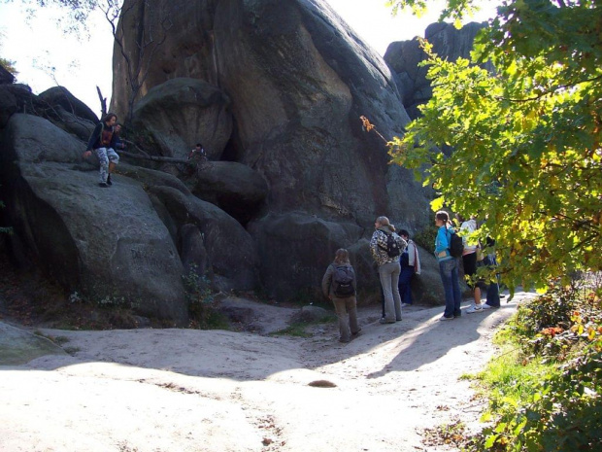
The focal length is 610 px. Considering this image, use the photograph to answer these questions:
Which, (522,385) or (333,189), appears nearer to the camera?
(522,385)

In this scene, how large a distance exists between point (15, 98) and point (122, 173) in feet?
11.5

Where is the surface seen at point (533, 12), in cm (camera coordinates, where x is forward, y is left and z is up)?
(305, -116, 107)

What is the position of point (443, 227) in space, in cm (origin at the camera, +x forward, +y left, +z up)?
(1013, -236, -3)

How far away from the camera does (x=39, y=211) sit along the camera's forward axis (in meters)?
12.2

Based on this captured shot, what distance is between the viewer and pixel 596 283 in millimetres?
7926

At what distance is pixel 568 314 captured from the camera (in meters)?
7.27

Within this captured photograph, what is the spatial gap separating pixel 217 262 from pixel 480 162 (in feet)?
40.4

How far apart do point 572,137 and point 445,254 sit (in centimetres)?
691

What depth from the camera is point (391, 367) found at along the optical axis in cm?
802

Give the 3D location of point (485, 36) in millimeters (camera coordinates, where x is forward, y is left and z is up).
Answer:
(3283, -994, 1018)

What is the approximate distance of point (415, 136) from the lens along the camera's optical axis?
405 centimetres

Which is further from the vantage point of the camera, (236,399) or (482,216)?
(236,399)

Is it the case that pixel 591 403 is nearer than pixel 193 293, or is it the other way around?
pixel 591 403

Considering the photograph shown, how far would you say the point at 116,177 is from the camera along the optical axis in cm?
1440

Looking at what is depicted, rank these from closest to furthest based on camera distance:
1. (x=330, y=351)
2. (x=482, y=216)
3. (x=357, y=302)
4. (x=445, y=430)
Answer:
1. (x=482, y=216)
2. (x=445, y=430)
3. (x=330, y=351)
4. (x=357, y=302)

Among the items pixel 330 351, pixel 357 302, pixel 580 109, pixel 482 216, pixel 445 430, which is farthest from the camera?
pixel 357 302

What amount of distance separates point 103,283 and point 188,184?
716 cm

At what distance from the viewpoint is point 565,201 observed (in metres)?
3.76

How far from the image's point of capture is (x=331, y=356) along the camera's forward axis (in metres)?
9.47

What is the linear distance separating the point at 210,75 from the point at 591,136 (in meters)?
19.7

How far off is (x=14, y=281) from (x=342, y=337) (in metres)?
7.05

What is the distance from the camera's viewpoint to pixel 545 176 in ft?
12.0
